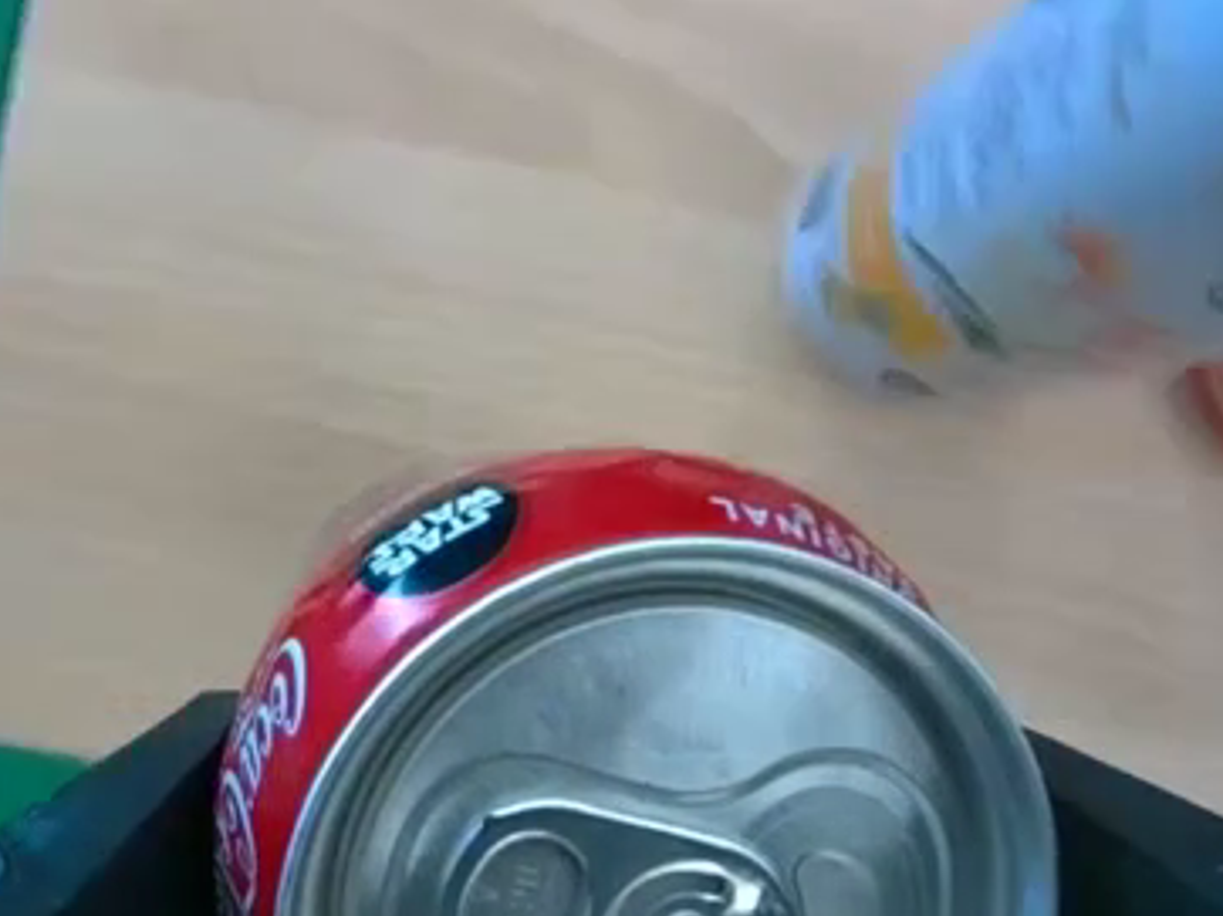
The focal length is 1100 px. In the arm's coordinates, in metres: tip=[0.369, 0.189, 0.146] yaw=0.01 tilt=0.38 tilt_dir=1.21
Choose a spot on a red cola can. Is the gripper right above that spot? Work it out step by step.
Red cola can: pixel (636, 826)
Spot straight below the gripper: (594, 746)
Gap right in the image ≈ -0.006 m (as if seen from straight overhead; perspective puts the point's pixel right of the landing spot)
Gap up in the image ≈ 0.000 m
Image right, in the arm's axes = (cos(yaw), sin(yaw)) = (cos(0.01), sin(0.01)) = (1.000, 0.010)
Image up, in the arm's axes = (-sin(yaw), cos(yaw)) = (-0.010, 1.000)
Move = gap right * image right + gap up * image up = -0.006 * (1.000, 0.010) + 0.000 * (-0.010, 1.000) = (-0.006, 0.000) m
New position = tip + move = (0.369, 0.189) + (-0.006, 0.000) = (0.363, 0.189) m
Distance to move = sqrt((-0.006)^2 + 0.000^2) = 0.006 m
Lined up (within 0.02 m)? 0.006 < 0.02, so yes
